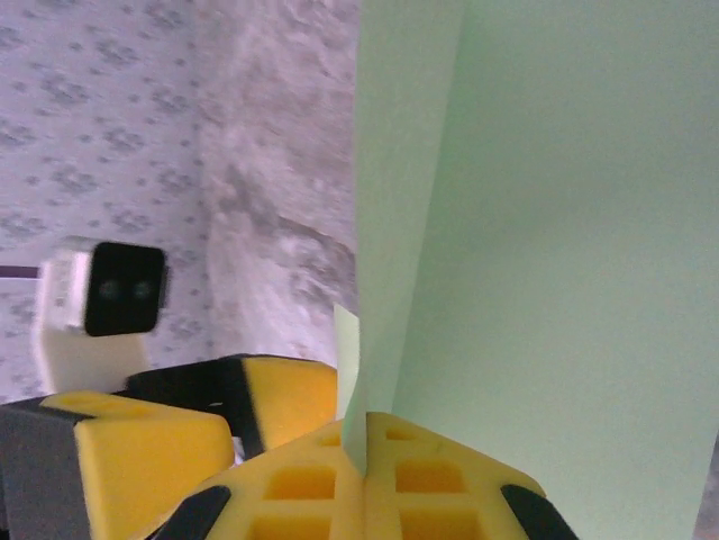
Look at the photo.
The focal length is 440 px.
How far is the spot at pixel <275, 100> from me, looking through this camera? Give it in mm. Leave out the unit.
395
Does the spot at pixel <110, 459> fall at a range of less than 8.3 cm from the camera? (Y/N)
N.
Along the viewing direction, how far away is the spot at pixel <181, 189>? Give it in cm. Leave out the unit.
65.0
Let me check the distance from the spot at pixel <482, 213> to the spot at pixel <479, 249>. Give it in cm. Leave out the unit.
1.6
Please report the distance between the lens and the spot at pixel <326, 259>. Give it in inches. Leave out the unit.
13.6
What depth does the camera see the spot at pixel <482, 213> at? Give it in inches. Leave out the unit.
7.5
